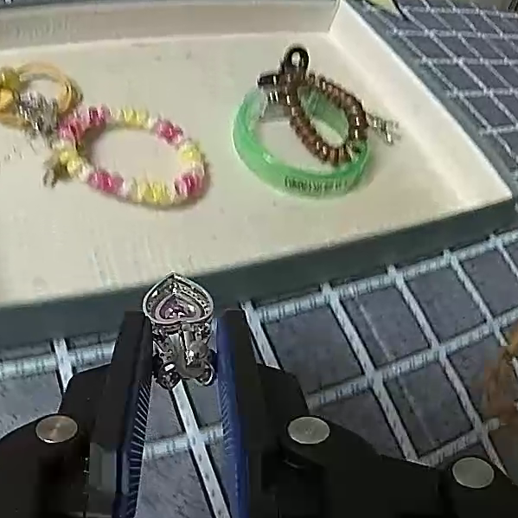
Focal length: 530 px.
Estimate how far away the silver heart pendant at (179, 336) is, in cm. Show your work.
Physical size ≈ 2.5 cm
Edge pixels: (175, 274), (183, 380)
Apparent size = √((183 - 175)² + (380 - 274)²) = 106 px
Distance = focal length · physical size / apparent size = 530 · 2.5 / 106 = 12.5 cm
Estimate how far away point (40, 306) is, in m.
0.17
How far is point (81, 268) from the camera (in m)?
0.22
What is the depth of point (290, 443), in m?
0.08
